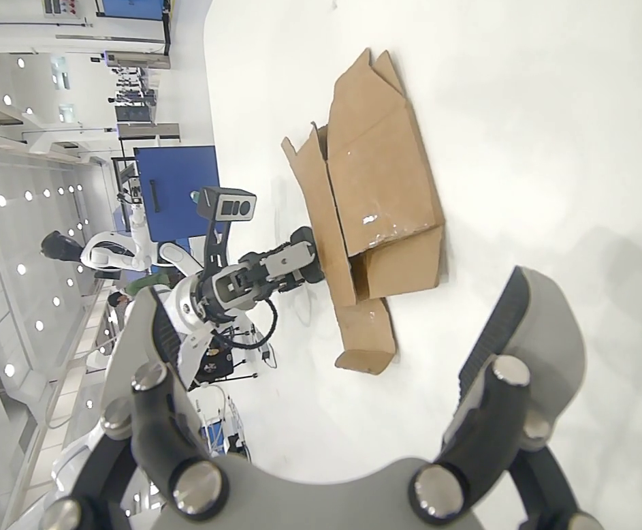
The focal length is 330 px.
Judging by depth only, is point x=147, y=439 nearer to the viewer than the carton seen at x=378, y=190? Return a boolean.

true

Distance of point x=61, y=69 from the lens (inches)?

187 in

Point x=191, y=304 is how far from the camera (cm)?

37 cm

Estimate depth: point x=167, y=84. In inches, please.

201 in

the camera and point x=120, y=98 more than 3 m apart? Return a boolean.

true

